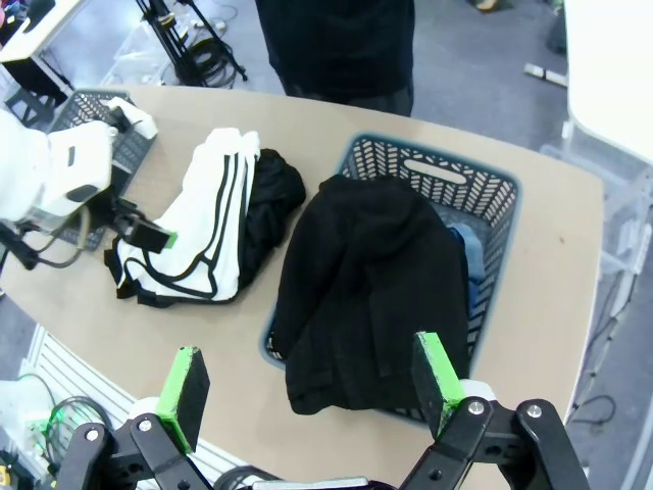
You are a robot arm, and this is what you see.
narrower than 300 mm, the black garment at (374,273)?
Yes.
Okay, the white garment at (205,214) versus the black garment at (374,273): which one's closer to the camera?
The black garment is closer to the camera.
